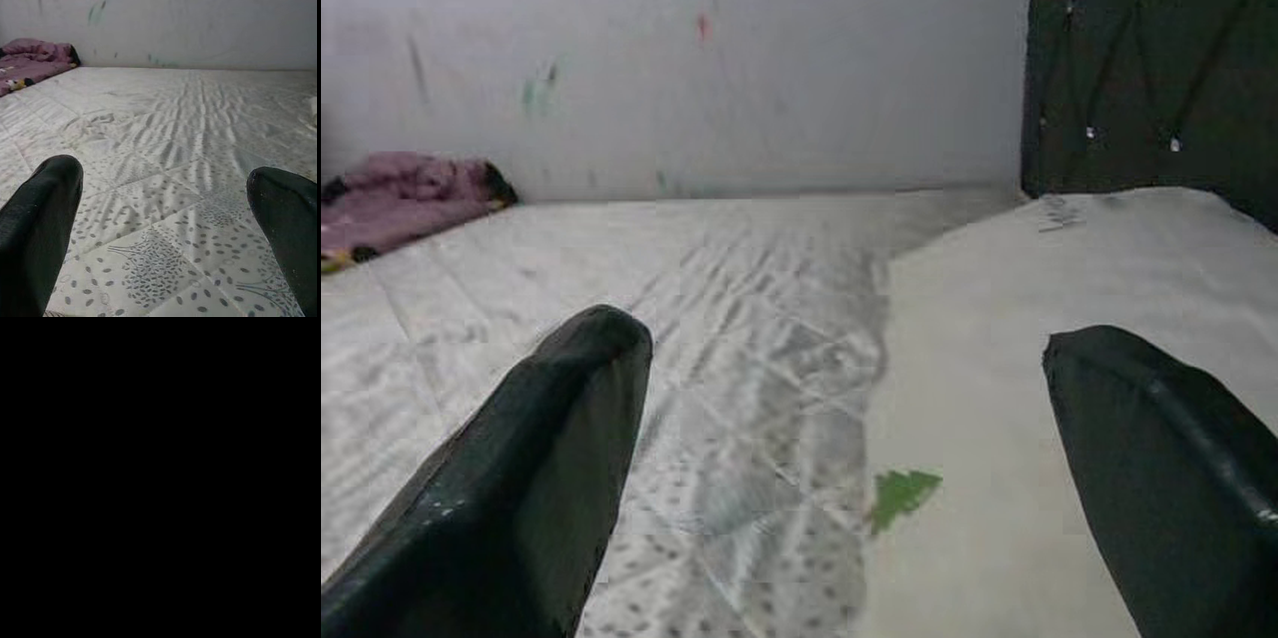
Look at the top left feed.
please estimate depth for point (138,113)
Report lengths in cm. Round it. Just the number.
77

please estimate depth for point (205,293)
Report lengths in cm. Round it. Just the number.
27

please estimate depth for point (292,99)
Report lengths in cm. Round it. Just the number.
90

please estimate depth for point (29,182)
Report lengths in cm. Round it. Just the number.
8

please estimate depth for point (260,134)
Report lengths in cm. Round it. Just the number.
64

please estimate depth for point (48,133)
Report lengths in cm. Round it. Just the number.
64

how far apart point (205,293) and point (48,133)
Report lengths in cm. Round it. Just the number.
52

